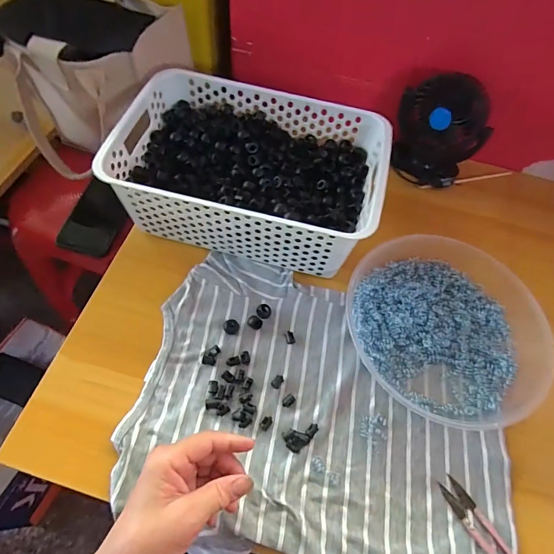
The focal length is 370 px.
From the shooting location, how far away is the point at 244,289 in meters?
0.454

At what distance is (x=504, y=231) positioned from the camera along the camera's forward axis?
0.552m

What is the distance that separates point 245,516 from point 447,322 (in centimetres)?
30.1

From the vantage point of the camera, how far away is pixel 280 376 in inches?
15.88

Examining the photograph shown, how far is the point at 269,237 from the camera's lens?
41.2cm

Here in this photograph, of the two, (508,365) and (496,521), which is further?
(508,365)

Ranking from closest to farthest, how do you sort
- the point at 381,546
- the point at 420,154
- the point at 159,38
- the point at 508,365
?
the point at 381,546 < the point at 508,365 < the point at 159,38 < the point at 420,154

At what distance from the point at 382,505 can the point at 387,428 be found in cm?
7.1

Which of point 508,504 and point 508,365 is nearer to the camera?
point 508,504

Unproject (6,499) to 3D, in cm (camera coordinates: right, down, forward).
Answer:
(-47.0, 38.5, 63.4)

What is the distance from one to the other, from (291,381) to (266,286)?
11.9cm

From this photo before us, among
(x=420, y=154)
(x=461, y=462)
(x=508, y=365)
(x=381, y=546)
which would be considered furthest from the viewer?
(x=420, y=154)

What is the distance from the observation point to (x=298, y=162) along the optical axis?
509mm

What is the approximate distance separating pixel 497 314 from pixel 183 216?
0.394 m

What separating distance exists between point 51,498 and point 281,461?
27.29 inches

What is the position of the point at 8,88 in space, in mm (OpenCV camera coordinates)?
(-393, -276, 535)

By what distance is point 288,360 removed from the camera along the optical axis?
41.9cm

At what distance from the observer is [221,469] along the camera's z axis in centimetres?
32.3

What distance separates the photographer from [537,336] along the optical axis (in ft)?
1.371

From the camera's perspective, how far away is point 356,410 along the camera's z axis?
15.70 inches

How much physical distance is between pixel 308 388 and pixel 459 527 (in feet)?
0.618

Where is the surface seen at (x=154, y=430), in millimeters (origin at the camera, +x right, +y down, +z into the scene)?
(-124, 156, 373)

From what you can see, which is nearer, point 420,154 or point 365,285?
point 365,285
